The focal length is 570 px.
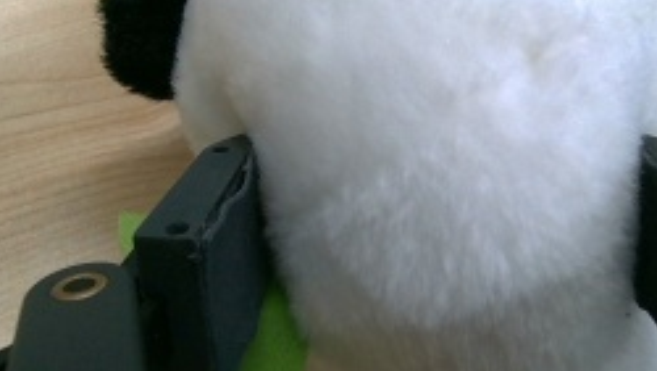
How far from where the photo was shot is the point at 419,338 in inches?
3.22

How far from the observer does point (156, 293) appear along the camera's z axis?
72 mm

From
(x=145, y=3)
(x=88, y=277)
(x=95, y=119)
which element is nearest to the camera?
(x=88, y=277)

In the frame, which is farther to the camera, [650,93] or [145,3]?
[145,3]

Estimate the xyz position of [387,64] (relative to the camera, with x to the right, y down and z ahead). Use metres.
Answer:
(0.009, -0.017, 0.080)

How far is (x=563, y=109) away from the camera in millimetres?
76

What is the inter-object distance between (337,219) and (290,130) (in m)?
0.01

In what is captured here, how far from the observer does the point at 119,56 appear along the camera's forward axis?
122 mm

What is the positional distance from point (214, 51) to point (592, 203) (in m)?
0.06

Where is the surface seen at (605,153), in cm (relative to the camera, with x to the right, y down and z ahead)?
(3.9, -0.4, 7.7)

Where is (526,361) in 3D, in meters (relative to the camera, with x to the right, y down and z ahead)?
(0.028, 0.025, 0.080)

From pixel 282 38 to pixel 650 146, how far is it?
58 mm

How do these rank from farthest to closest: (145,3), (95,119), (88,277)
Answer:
1. (95,119)
2. (145,3)
3. (88,277)

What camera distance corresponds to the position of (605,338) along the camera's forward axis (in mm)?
81

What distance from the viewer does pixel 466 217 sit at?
0.08 metres

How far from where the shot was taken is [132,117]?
0.17 m

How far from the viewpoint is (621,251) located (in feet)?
0.26

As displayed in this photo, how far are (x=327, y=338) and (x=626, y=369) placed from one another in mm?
46

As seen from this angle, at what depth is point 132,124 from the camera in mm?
164

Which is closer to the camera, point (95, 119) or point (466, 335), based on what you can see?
point (466, 335)

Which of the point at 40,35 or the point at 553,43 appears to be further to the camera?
the point at 40,35
